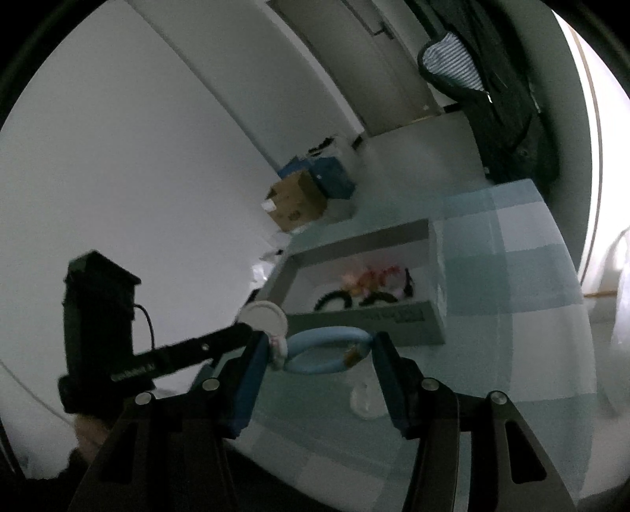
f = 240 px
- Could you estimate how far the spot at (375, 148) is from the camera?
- 1919 mm
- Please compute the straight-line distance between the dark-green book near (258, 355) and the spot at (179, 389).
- not visible
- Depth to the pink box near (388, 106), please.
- can't see any pink box
